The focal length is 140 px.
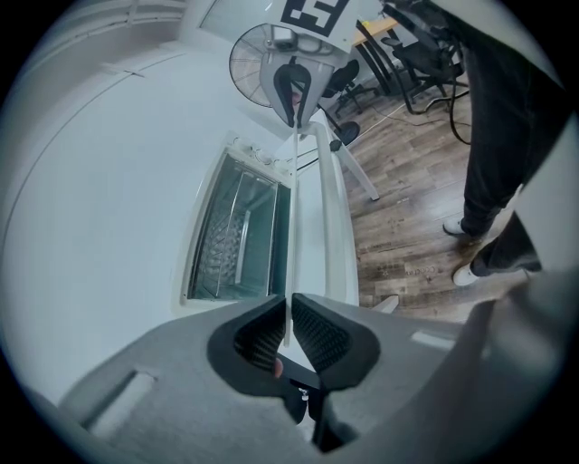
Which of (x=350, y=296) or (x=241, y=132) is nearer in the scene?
(x=350, y=296)

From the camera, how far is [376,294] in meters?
0.792

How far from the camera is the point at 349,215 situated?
30.2cm

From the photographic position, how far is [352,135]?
4.146ft

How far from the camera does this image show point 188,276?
186 mm

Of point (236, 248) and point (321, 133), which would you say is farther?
point (236, 248)

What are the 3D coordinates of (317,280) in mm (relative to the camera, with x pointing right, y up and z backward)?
(65, -119, -297)

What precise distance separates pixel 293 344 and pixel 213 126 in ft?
4.274

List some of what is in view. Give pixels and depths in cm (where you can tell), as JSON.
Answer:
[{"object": "door", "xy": [294, 246]}, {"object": "floor", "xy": [407, 182], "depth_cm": 79.0}]

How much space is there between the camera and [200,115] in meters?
0.736

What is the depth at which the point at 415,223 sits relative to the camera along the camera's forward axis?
0.711 m

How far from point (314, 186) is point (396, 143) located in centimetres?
117.5

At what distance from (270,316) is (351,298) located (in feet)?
0.690

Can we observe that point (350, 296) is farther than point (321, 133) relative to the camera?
Yes

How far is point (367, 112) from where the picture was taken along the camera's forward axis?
46.69 inches

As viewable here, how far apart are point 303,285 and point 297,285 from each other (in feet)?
0.070

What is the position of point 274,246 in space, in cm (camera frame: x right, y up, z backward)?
(-3.7, -4.6, -35.5)

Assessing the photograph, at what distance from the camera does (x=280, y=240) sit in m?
0.368
